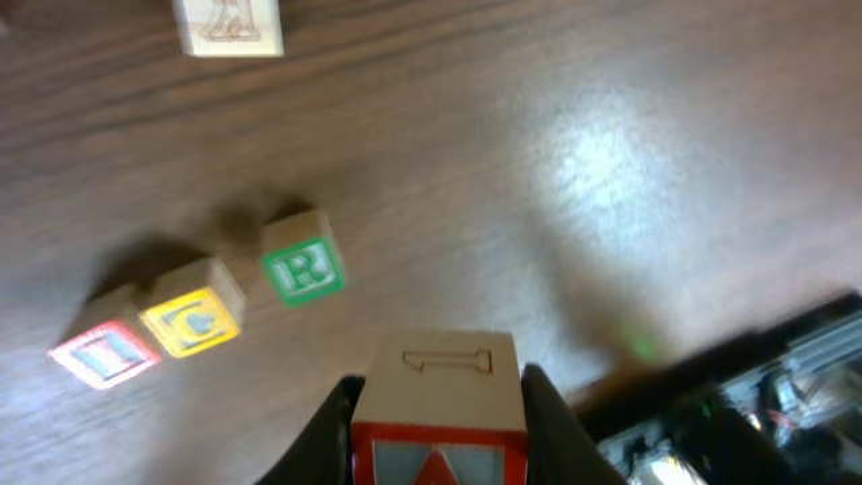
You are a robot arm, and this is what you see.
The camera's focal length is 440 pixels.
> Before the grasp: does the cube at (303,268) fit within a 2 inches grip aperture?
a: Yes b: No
a
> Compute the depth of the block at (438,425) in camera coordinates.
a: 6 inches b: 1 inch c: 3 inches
c
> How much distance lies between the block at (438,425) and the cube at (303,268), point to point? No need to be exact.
5 inches
